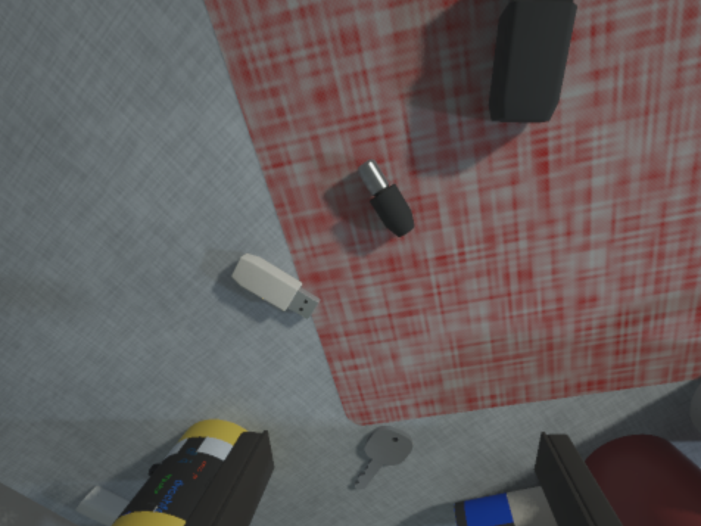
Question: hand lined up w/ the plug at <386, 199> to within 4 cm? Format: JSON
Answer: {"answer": false}

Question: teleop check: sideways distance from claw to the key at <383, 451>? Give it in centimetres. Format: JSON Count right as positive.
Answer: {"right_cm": -1.4}

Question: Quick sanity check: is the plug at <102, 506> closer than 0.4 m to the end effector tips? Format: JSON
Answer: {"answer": true}

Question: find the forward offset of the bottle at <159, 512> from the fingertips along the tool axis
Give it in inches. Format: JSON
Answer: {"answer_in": 1.3}

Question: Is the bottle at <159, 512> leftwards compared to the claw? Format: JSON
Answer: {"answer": true}

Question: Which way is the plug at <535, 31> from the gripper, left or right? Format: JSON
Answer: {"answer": "right"}

